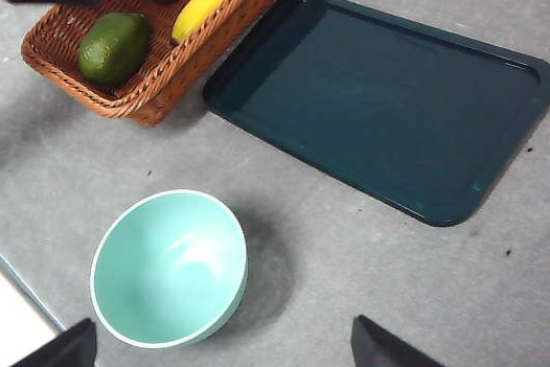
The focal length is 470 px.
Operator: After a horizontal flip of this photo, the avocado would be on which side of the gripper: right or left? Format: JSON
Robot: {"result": "right"}
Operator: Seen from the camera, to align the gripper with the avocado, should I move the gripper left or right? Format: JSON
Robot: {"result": "left"}
